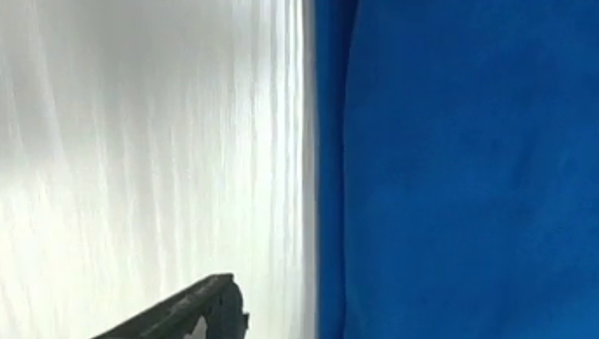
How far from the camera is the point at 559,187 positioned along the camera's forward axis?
0.258 m

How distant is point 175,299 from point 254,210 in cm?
8.4

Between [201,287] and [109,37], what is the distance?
0.073 m

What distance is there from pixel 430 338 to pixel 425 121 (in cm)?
8.1

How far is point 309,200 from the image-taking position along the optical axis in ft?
0.736

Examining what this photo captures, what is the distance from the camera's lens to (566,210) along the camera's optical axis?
0.263 meters

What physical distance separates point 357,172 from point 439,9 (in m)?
0.052

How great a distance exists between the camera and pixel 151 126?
0.655 ft

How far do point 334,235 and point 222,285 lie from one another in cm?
8.8

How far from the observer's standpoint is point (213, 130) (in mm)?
206

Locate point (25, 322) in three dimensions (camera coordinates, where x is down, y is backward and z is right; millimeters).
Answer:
(39, -207, -68)

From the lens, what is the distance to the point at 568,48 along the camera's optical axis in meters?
0.236

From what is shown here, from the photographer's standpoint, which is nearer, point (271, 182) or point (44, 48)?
point (44, 48)

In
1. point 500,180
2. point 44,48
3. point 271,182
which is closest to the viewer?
point 44,48

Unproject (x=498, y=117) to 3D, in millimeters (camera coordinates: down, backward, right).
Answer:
(-17, -237, 64)

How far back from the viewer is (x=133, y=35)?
0.190 meters

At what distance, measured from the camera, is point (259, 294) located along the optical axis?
0.754 ft

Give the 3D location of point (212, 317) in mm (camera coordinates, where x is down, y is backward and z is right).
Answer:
(26, -135, -14)

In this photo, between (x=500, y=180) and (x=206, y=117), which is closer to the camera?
(x=206, y=117)

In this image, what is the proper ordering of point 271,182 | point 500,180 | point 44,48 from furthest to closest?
point 500,180, point 271,182, point 44,48

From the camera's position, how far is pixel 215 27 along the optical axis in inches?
7.73

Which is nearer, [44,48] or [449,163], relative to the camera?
[44,48]

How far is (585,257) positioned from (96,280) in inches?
6.87
